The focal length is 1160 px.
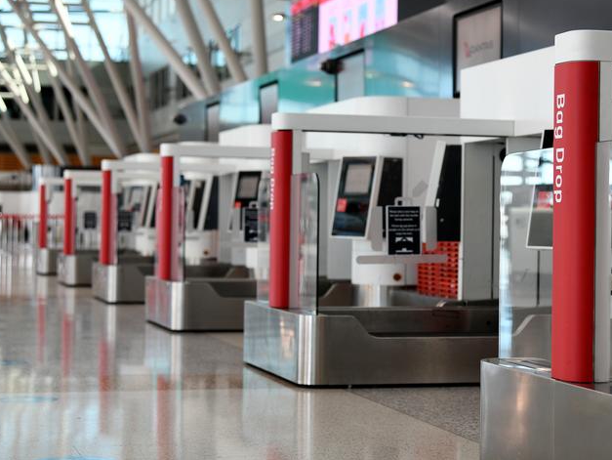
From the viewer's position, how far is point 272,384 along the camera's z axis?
8.59 meters

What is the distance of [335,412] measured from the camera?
729 cm

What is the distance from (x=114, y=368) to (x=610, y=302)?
5204 mm

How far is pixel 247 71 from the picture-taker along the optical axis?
37.2 m

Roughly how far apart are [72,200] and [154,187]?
1565mm

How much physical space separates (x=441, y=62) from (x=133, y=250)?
10.7 meters

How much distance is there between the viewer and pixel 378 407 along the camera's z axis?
7519mm

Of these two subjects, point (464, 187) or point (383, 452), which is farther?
point (464, 187)

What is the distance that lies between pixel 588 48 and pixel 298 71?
12147mm

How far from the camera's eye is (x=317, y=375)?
27.7ft

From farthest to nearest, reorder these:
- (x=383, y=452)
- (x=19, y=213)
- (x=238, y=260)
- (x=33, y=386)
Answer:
(x=19, y=213), (x=238, y=260), (x=33, y=386), (x=383, y=452)

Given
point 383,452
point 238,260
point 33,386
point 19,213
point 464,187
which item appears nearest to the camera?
point 383,452

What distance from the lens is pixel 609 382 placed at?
5073mm

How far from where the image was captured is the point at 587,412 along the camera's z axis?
487cm

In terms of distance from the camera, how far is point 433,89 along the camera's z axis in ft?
41.3

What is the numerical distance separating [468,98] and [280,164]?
2085 millimetres

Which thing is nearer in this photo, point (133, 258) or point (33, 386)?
point (33, 386)

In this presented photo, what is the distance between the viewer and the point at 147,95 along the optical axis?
2116 inches

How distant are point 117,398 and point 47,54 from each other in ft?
93.5

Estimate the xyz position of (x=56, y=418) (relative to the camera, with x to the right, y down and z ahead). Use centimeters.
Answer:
(-149, 112, 688)

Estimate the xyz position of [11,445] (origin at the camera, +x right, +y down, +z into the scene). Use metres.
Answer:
(-1.53, 1.12, 6.00)

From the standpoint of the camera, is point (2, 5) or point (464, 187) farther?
point (2, 5)

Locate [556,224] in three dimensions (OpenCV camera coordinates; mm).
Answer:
(1109, -26, 5117)
